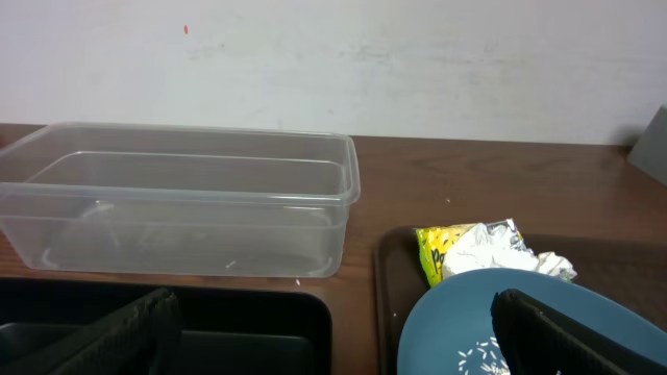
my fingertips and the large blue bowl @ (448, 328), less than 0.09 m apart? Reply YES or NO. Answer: NO
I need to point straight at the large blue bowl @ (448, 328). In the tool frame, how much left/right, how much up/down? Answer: 0.087 m right and 0.137 m down
